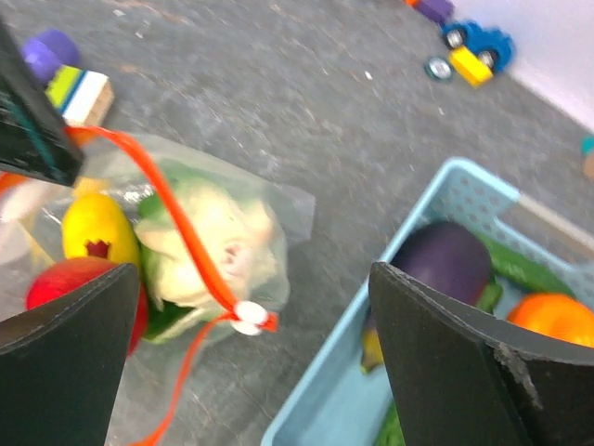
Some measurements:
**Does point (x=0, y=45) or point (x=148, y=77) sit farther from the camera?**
point (x=148, y=77)

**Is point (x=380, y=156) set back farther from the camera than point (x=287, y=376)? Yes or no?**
yes

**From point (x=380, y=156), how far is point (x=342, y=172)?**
0.052 m

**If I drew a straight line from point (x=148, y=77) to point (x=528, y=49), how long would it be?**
0.483 m

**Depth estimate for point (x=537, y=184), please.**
0.479 m

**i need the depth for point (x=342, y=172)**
0.440 m

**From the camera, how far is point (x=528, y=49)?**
0.546 m

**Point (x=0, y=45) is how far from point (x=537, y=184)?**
0.512 m

